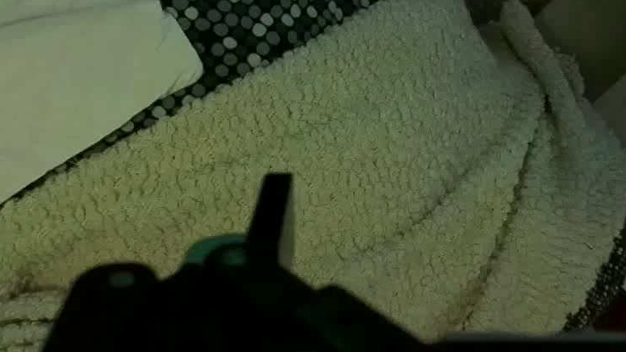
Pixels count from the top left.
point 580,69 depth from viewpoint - 1.059 meters
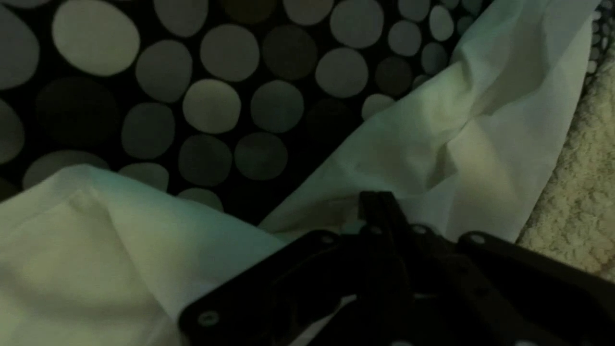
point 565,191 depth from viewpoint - 0.286 meters
